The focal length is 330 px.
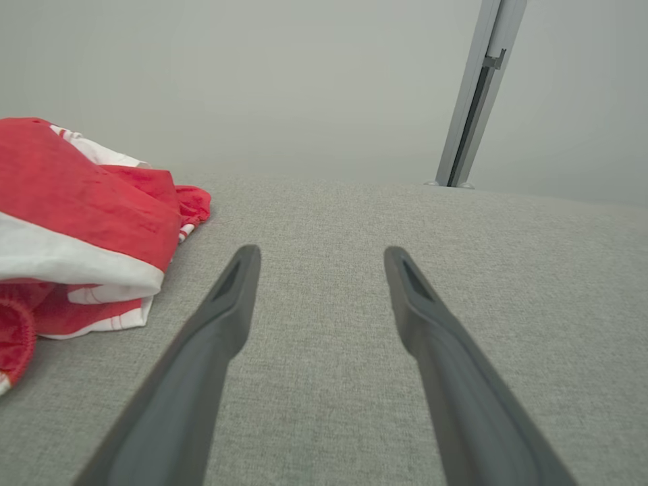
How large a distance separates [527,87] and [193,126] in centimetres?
65.3

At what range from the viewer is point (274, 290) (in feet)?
0.77

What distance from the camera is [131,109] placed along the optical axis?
665mm

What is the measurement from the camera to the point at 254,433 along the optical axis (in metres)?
0.16

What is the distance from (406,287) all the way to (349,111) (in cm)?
60.8

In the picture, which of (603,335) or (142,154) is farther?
(142,154)

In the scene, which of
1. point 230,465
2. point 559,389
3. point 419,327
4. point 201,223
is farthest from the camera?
point 201,223

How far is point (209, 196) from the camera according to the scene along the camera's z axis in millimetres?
315

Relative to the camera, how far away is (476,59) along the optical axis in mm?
559

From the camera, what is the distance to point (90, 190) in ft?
0.66

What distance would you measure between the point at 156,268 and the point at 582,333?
11.02 inches

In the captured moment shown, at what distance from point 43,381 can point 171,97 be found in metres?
0.61

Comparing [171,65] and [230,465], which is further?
[171,65]

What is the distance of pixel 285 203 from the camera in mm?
342

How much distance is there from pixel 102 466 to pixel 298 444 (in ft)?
0.41

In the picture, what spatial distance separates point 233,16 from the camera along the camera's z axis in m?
0.55

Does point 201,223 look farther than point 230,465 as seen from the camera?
Yes

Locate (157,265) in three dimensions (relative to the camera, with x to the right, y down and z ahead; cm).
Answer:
(-10.7, 1.5, 21.5)

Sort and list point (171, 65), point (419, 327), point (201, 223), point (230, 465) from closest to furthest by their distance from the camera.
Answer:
point (419, 327)
point (230, 465)
point (201, 223)
point (171, 65)

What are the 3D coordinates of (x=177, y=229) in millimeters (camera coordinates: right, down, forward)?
(-110, -10, 250)

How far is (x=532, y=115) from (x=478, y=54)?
168 millimetres

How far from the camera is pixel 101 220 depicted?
19.6cm

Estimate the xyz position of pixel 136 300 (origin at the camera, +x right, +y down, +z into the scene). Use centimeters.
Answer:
(-11.9, 3.6, 21.2)
